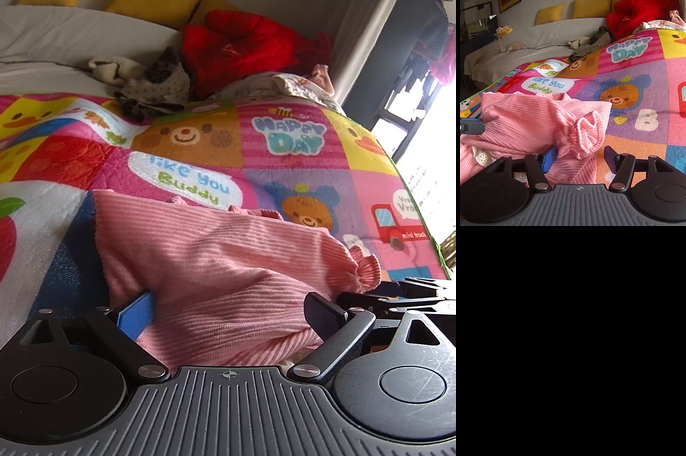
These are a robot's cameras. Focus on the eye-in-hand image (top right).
(1) Verify: the plush toy @ column 503, row 32 has smaller depth from the camera than pixel column 649, row 64. Format: JSON
Solution: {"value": false}
(2) Verify: pixel column 510, row 134 has smaller depth from the camera than the mat @ column 639, row 65. Format: JSON
Solution: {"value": true}
(3) Verify: pixel column 624, row 55 has smaller depth from the camera than pixel column 475, row 161. Format: JSON
Solution: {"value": false}
(4) Verify: pixel column 611, row 163 has smaller depth from the camera than pixel column 551, row 196. Format: JSON
Solution: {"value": false}
